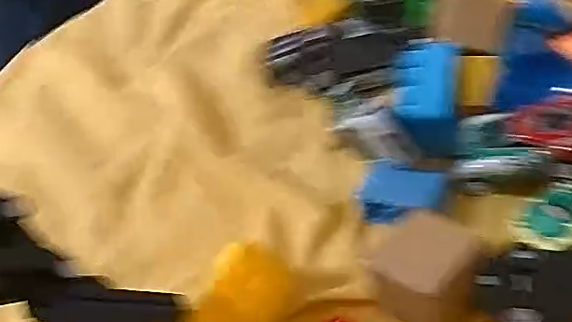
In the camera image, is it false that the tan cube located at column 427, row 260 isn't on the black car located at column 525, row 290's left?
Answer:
yes
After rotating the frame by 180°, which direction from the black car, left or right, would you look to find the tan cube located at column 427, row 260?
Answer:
right
